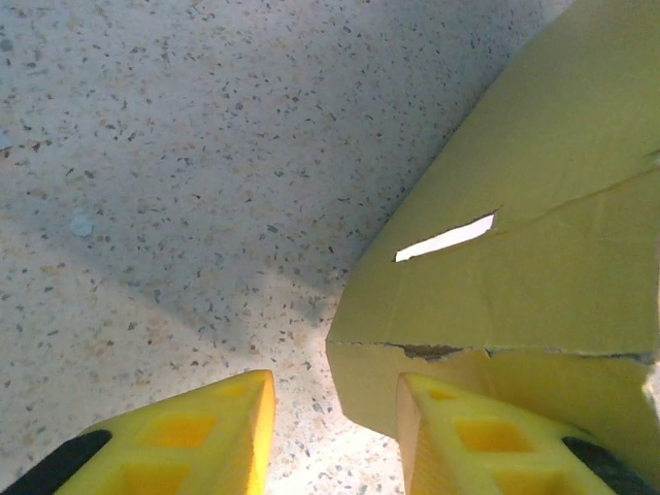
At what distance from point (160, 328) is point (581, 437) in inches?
5.31

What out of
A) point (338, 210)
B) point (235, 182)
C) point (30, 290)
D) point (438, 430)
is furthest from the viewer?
point (338, 210)

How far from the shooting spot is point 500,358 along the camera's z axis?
0.252ft

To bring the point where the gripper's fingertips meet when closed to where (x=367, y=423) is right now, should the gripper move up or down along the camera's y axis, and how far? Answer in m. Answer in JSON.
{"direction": "down", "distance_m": 0.031}

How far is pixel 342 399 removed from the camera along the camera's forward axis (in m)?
0.166

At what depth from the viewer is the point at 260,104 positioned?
18.6 cm

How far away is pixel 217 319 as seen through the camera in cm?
15.9

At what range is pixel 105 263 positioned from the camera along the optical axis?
0.478ft

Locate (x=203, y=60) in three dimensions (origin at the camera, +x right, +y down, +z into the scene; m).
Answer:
(-0.056, -0.083, 0.178)

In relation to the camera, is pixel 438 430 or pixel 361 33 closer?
pixel 438 430

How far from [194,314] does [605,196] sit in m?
0.137

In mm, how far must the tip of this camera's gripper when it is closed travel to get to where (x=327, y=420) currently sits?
87

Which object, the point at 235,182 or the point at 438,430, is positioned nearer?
the point at 438,430

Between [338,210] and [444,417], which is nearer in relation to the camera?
[444,417]

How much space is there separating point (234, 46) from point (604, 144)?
0.529ft

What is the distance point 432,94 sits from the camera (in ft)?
0.781

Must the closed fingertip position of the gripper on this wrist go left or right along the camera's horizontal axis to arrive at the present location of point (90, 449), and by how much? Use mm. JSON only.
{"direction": "left", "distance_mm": 37}

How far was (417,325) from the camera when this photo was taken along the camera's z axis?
0.350ft

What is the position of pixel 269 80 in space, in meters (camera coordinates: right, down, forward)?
(-0.029, -0.079, 0.191)

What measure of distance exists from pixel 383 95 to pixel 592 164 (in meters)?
0.154

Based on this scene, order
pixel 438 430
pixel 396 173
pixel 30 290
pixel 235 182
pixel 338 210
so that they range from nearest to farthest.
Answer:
pixel 438 430 < pixel 30 290 < pixel 235 182 < pixel 338 210 < pixel 396 173

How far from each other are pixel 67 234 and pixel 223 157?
6.7cm

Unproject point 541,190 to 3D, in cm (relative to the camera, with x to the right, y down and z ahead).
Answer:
(5.0, -1.3, 9.5)

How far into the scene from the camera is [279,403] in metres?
0.163

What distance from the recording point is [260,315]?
167mm

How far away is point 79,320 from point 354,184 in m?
0.130

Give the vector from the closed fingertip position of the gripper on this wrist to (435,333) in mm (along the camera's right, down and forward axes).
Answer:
(24, -13, 4)
